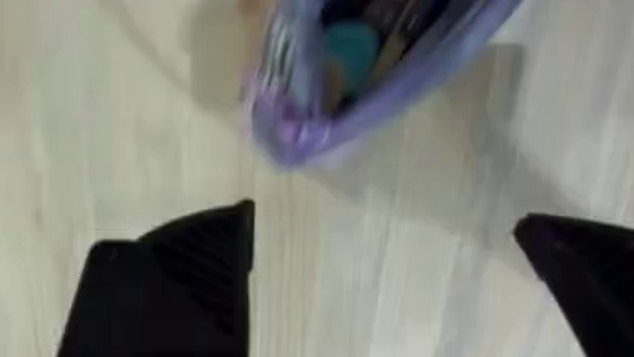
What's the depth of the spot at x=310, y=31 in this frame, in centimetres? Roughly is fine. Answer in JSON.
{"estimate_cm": 27}
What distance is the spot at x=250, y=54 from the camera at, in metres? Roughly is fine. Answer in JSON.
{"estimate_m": 0.35}
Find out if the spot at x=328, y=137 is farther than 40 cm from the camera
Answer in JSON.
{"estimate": false}
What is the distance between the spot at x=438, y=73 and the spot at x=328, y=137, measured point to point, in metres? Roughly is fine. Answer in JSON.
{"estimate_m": 0.05}
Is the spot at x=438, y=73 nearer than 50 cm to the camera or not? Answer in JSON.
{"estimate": true}
